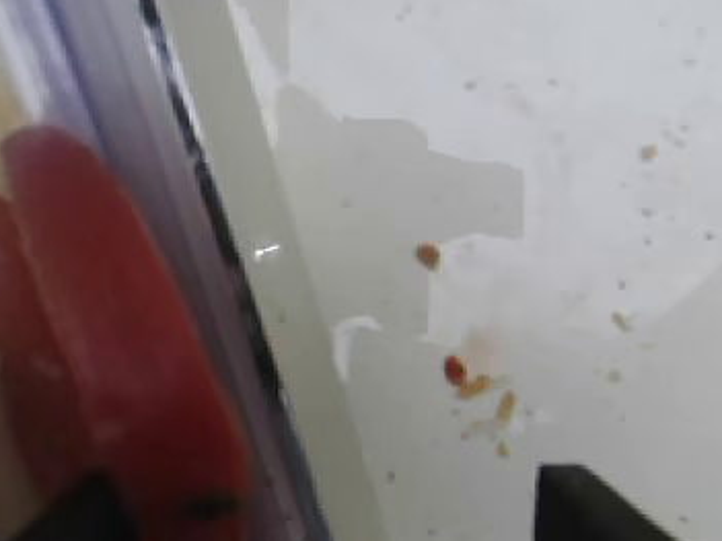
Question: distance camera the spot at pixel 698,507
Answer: 180 millimeters

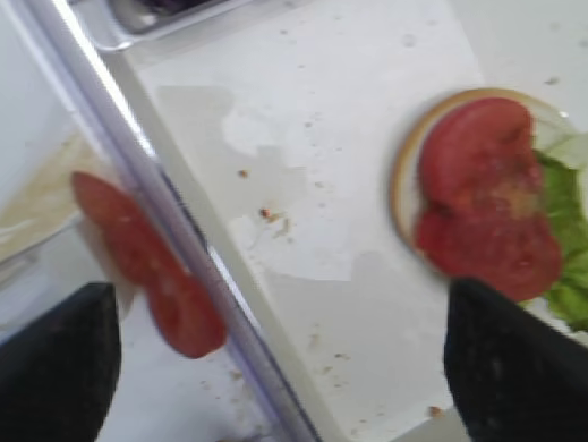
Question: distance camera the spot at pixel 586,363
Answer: 84 millimeters

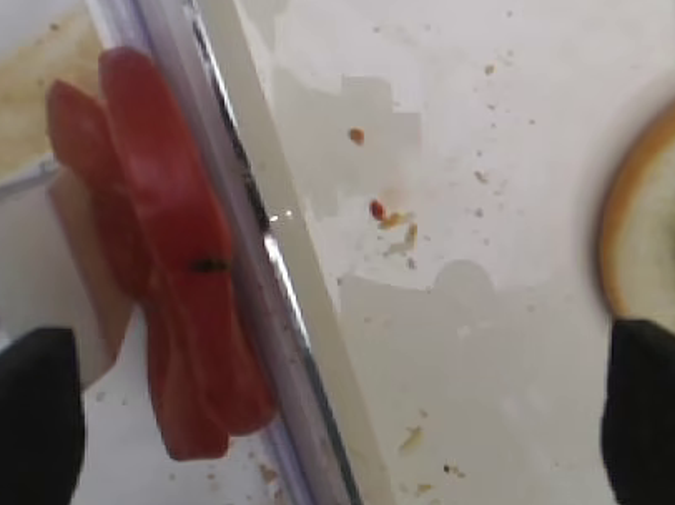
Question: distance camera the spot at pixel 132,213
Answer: 170 millimeters

